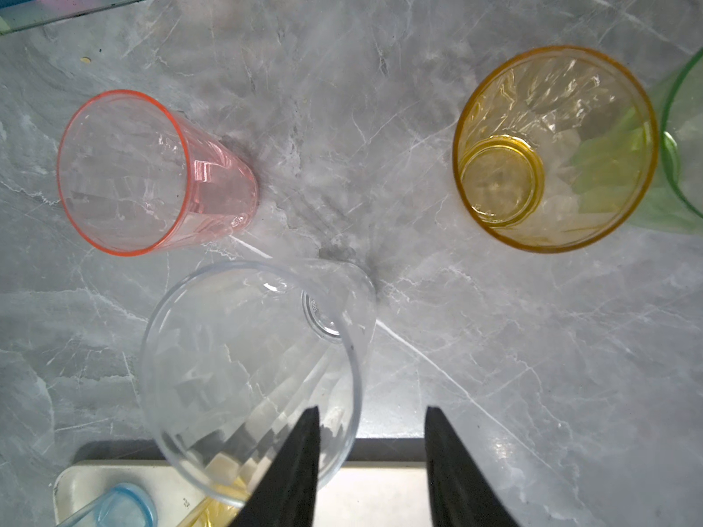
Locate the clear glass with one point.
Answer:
[247, 365]

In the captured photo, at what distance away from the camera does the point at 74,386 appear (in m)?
0.303

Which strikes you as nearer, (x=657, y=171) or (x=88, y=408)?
(x=657, y=171)

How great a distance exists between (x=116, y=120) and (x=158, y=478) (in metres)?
0.287

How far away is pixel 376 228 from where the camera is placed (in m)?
0.232

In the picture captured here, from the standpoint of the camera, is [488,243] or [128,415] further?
[128,415]

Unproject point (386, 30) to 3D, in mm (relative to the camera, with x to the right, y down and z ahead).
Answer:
(27, -166, 218)

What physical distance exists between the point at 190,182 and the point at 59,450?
1.074ft

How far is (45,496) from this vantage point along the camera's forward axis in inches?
12.62

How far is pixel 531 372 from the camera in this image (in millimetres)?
217

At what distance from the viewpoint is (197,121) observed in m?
0.256

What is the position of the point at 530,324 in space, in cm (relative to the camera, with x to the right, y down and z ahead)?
(13.5, 4.2, 21.4)

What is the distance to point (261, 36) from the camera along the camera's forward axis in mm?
238

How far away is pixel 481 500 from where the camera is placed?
0.060 m

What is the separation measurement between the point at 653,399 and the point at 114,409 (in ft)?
1.475

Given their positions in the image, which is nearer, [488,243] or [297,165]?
[488,243]

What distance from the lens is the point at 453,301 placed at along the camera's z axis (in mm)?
225

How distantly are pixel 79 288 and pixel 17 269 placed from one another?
0.227 ft
